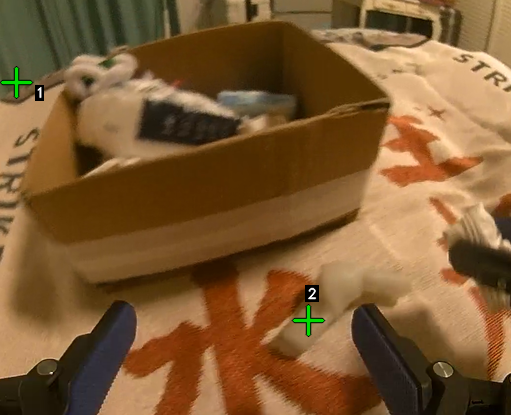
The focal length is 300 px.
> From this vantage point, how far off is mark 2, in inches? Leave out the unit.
6.9
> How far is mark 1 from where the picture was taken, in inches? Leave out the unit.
42.8
